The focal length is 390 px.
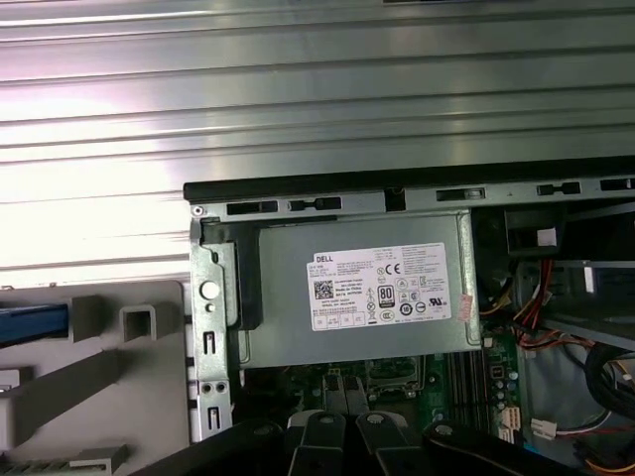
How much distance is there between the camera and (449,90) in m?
0.385

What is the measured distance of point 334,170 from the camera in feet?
1.244

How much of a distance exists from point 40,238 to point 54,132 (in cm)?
10.3

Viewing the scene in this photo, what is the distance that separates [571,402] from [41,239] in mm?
525

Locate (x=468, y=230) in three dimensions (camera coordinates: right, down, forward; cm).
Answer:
(8.5, -0.7, 21.9)

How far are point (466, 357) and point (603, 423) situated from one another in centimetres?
14.4

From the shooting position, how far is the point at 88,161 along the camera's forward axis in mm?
375

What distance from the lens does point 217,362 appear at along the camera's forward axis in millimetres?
198

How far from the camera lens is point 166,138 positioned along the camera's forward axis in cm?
37.7

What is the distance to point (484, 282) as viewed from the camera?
14.39 inches

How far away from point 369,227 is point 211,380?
0.377ft

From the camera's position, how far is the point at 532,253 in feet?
0.727

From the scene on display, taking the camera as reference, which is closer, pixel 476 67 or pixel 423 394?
pixel 423 394

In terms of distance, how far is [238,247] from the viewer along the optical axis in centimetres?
20.5

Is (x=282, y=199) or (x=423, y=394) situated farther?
(x=423, y=394)

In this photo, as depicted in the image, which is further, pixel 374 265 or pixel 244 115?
pixel 244 115

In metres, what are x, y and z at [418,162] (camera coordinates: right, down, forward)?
(0.098, -0.079, 0.381)
